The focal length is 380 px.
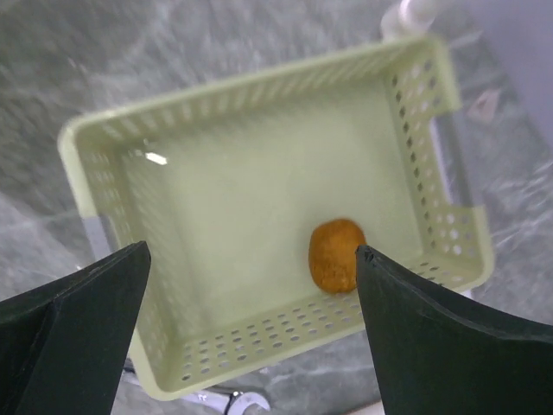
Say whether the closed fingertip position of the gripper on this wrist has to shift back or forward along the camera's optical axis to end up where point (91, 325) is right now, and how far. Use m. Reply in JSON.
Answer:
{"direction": "back", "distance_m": 0.048}

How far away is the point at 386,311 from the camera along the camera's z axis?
113 mm

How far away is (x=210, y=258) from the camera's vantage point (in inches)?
13.73

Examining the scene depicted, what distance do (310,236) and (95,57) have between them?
0.249 meters

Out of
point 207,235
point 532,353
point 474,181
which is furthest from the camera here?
point 207,235

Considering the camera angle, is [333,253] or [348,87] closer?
[333,253]

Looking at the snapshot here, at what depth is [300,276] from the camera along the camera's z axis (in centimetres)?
36.7

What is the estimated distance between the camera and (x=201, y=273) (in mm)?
348

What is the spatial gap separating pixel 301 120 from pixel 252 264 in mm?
144

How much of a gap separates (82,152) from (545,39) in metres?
0.410

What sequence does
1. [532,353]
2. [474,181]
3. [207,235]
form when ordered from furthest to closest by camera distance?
[207,235] → [474,181] → [532,353]

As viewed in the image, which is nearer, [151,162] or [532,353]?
[532,353]

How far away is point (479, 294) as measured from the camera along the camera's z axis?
0.412 metres

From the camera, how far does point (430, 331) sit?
0.273 feet

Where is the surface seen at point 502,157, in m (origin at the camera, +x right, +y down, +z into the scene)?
(0.241, -0.053, 0.405)

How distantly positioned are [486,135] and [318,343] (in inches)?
11.14

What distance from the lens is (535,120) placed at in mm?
410

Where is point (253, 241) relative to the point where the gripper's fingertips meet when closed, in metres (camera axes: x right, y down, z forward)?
(-0.011, 0.014, 0.207)

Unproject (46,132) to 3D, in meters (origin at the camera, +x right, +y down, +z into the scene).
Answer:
(-0.200, -0.065, 0.316)

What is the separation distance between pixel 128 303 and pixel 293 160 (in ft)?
0.825

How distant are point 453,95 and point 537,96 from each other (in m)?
0.160

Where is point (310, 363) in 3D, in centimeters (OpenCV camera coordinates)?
(3.4, 15.8, 38.0)

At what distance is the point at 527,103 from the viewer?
0.405 metres

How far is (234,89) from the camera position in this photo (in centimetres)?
27.2

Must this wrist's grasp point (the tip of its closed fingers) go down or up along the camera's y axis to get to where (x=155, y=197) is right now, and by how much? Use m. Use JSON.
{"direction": "up", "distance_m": 0.027}

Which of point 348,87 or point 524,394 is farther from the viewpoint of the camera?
point 348,87

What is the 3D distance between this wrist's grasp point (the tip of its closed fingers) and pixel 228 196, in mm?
204
